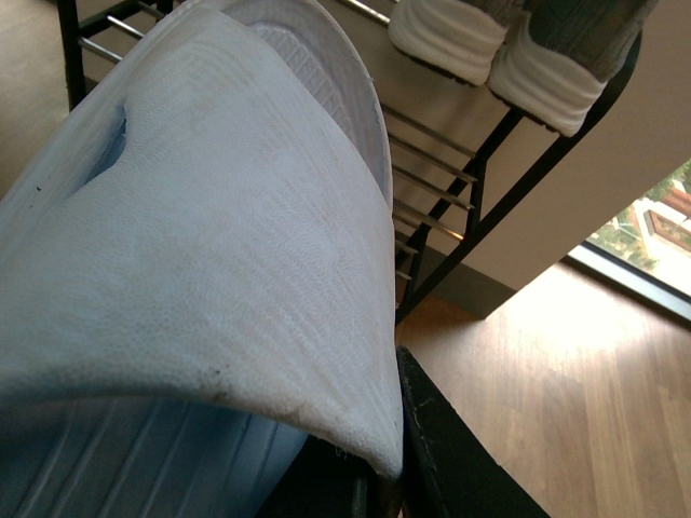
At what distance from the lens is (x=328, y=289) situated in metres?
0.07

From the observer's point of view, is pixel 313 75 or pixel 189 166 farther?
pixel 313 75

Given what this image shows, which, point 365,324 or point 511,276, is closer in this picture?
point 365,324

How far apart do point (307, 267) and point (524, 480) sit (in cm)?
74.3

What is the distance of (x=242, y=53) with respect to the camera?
9.3 centimetres

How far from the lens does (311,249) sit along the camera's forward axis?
0.226 feet

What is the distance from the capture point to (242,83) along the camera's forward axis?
86 millimetres

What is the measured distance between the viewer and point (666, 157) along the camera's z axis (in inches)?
18.02

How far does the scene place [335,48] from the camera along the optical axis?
131 millimetres

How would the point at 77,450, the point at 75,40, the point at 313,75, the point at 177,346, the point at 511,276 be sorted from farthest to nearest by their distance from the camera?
1. the point at 511,276
2. the point at 75,40
3. the point at 313,75
4. the point at 77,450
5. the point at 177,346

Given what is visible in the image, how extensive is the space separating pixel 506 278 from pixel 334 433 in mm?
635

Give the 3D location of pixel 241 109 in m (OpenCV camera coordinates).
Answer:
(-0.020, -0.029, 0.081)

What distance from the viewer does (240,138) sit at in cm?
7.6

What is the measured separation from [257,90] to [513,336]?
2.795ft

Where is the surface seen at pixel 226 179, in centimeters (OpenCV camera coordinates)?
(-1.9, -1.4, 6.9)

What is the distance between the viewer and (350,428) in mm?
63

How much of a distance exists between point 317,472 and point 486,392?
2.456 feet
